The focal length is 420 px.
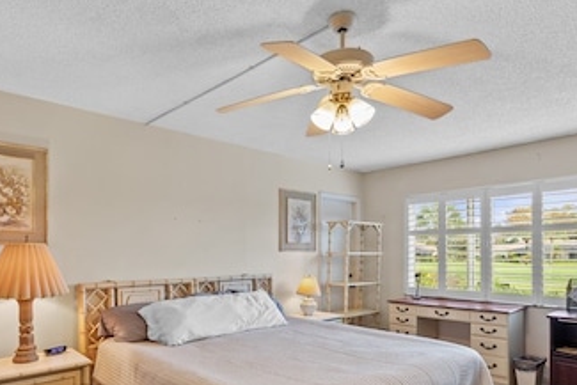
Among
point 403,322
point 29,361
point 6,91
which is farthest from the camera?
point 403,322

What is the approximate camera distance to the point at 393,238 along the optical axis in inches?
230

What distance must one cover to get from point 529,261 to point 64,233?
187 inches

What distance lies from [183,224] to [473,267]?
3.49 m

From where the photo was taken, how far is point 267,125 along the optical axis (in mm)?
3981

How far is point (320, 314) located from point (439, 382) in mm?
2554

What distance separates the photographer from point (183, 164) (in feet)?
13.5

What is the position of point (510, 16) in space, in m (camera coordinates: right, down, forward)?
(1.08, -0.84, 2.41)

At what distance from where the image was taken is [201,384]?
2052 mm

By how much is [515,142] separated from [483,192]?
66cm

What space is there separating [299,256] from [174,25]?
3390 millimetres

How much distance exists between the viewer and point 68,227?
10.5 feet

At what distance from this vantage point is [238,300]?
3568 mm

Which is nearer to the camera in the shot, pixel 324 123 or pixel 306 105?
pixel 324 123

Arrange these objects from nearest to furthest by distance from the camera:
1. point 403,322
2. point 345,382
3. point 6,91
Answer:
1. point 345,382
2. point 6,91
3. point 403,322

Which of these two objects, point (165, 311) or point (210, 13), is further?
point (165, 311)

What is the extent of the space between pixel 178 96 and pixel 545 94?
2738 millimetres

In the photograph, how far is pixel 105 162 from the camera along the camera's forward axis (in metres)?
3.53

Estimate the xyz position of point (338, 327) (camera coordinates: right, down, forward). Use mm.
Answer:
(420, 1210, 3618)

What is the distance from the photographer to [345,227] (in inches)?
228

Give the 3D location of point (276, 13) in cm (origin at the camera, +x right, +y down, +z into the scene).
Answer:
(-8, -85, 224)

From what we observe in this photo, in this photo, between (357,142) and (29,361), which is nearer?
(29,361)

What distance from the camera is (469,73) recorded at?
3060mm
